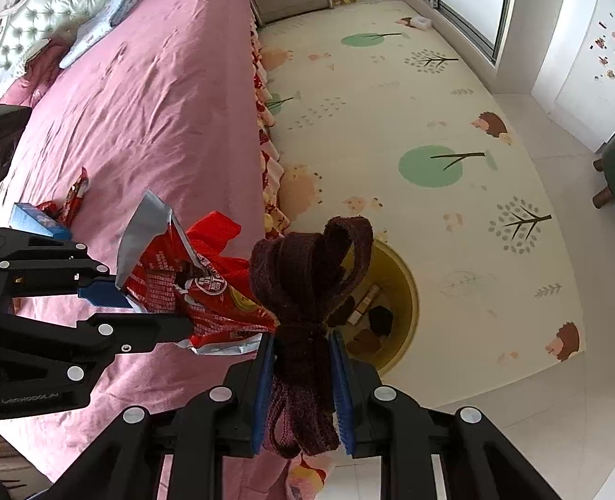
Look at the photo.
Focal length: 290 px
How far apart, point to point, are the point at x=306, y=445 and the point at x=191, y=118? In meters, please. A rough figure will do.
0.45 metres
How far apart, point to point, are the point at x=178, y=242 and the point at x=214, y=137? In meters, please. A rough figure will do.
0.34 metres
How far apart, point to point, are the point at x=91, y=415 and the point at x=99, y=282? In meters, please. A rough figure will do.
0.29 metres
